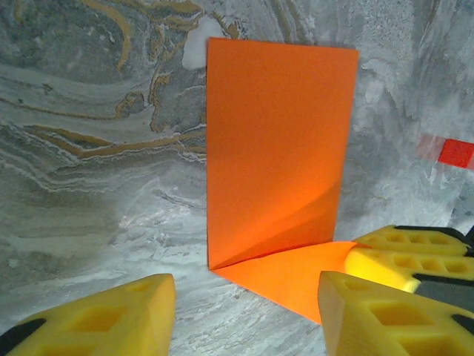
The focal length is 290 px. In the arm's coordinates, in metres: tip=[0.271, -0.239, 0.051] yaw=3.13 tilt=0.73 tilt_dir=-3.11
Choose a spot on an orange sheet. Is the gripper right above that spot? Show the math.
Orange sheet: at (280, 98)
Spot straight below the gripper: (180, 234)
Error right in the picture ≈ 0.055 m
Error up in the picture ≈ 0.050 m
Picture right, in the arm's axes = (cos(yaw), sin(yaw)) = (cos(3.13), sin(3.13)) = (-1.000, 0.012)
Picture up, in the arm's axes = (-sin(yaw), cos(yaw)) = (-0.012, -1.000)
Move = error right × picture right + error up × picture up = 0.055 × (-1.000, 0.012) + 0.050 × (-0.012, -1.000) = (-0.056, -0.049) m
Goal = tip + move = (0.271, -0.239) + (-0.056, -0.049) = (0.215, -0.288) m
Length of the move = √((-0.056)² + (-0.049)²) = 0.074 m
Lined up (within 0.02 m)? 0.074 ≥ 0.02, so no
